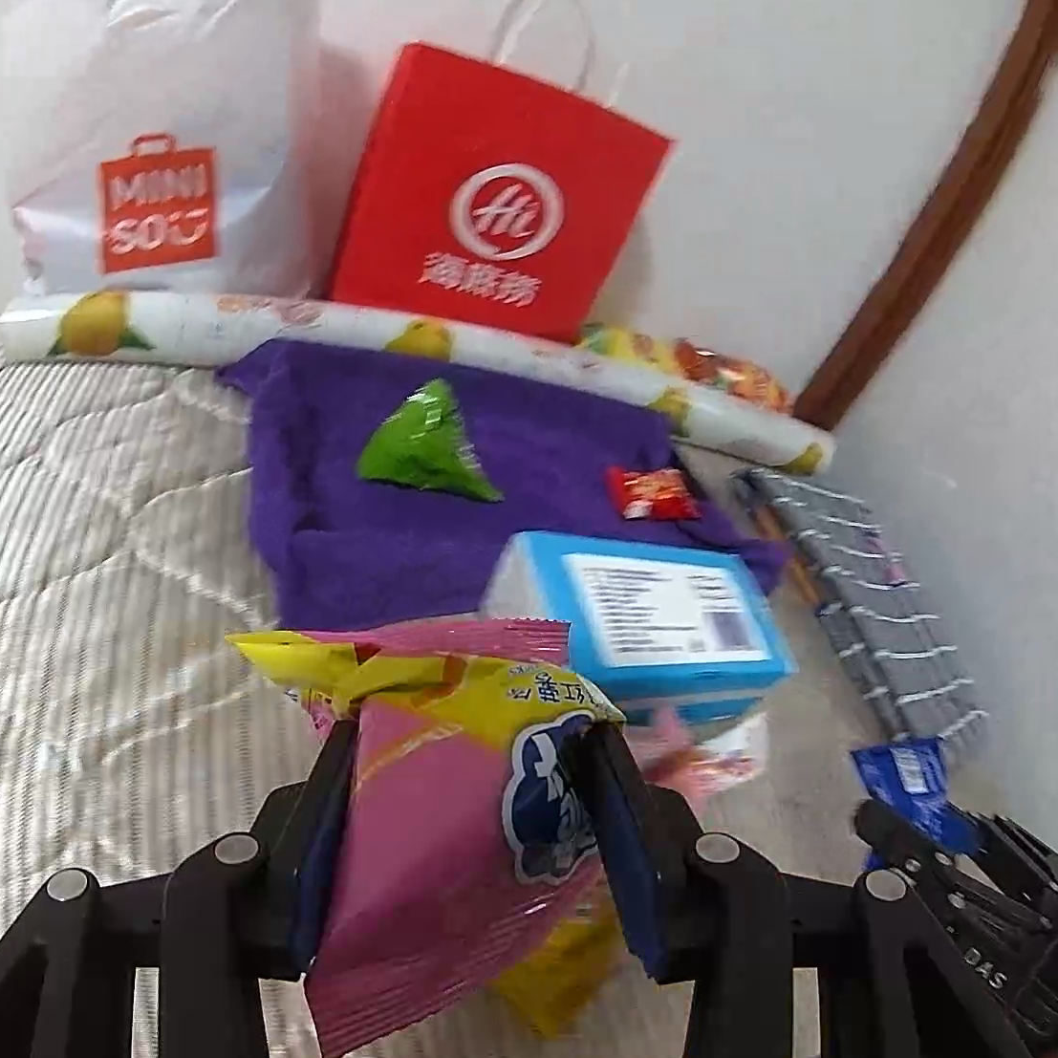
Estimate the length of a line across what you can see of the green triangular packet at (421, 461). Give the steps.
Real size ~ 6.1 cm
Endpoints: (379, 482), (468, 439)
Size in the image = sqrt((468 - 379)**2 + (482 - 439)**2) = 99 px
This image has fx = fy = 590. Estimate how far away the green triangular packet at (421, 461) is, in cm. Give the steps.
Depth = focal length * real size / size in the image = 590 * 6.1 / 99 = 36.4 cm
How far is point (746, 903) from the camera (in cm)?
6.1
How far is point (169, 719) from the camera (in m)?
0.221
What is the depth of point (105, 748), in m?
0.200
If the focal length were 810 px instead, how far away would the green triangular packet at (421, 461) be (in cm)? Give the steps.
Depth = focal length * real size / size in the image = 810 * 6.1 / 99 = 49.9 cm
